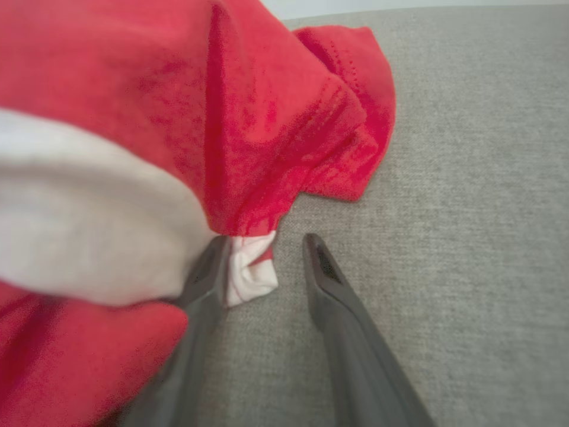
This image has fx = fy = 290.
camera distance: point (x=449, y=37) less than point (x=549, y=66)? No.
How far off is point (x=521, y=33) from whoever took this picture? Report lengths in cm. I'd estimate 14.0 cm.
What is the distance between the camera and point (x=477, y=28)? Report lengths in cm. Estimated at 14.8 cm.
Give me the depth of point (x=550, y=39). Report lengths in cm. Around 13.3 cm.
please estimate depth for point (x=549, y=48)
Report lengths in cm. About 12.9 cm from the camera.
Estimate the camera's range to point (x=502, y=56). Report lengths in cm. I'd say 13.1 cm.
